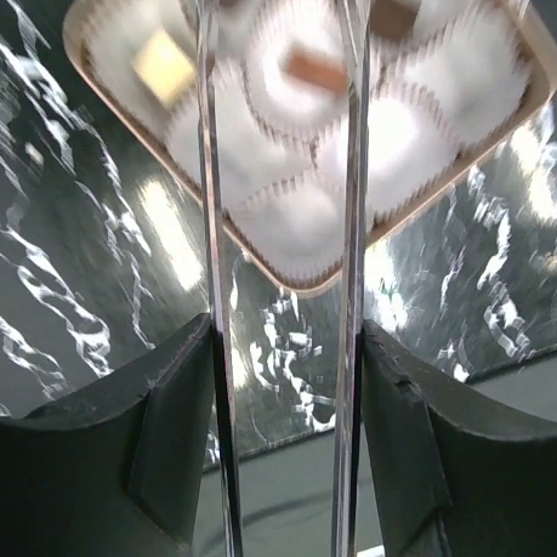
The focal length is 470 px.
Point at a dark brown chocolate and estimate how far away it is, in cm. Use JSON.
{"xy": [393, 16], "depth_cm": 25.8}
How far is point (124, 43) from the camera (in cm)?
25.2
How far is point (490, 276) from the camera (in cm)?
32.6
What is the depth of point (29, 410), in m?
0.34
